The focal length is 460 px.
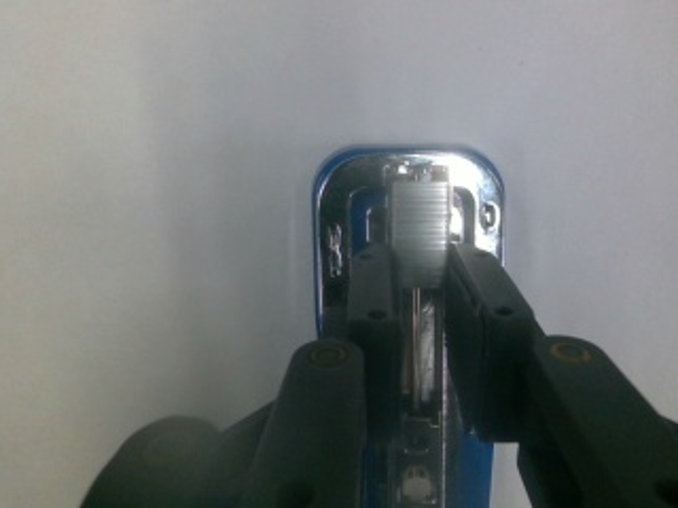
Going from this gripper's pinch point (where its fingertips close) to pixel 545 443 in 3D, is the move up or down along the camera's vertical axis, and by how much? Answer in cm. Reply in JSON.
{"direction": "down", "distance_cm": 1.8}

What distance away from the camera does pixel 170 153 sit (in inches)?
5.74

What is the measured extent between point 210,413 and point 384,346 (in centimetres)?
10.2

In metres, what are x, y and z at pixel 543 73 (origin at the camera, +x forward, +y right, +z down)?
(0.132, 0.061, -0.054)

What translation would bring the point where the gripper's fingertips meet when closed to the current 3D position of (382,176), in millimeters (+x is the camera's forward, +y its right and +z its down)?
(12, -7, -29)

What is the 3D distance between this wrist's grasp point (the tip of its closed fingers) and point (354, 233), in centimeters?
2.5

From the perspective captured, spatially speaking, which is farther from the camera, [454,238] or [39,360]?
[39,360]

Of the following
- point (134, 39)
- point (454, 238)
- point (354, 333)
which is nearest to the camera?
point (354, 333)

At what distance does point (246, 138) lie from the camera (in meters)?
0.143

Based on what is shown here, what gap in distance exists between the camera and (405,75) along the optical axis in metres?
0.137

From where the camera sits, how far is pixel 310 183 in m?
0.143

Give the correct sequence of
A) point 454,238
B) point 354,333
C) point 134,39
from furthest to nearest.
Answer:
point 134,39 → point 454,238 → point 354,333

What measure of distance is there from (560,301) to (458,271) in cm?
7.0

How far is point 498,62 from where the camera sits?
5.25 inches

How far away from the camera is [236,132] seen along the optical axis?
14.3 centimetres

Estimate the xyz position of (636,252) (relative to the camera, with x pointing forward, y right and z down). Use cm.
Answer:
(13.6, 9.3, 0.0)

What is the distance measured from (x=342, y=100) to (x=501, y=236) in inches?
2.45

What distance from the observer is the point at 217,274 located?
14.9cm

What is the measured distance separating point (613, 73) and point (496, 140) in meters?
0.040

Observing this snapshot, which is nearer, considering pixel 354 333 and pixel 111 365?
pixel 354 333

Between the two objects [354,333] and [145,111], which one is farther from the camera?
[145,111]

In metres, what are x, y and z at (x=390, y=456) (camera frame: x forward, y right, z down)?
(0.102, 0.012, 0.046)

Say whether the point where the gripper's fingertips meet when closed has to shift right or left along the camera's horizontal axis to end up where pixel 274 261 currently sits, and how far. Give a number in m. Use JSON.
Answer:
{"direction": "left", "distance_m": 0.038}

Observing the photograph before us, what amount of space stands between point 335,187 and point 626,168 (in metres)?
0.089

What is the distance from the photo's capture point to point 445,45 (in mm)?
134

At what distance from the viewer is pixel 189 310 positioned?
5.94 inches

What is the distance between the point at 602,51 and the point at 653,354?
0.314ft
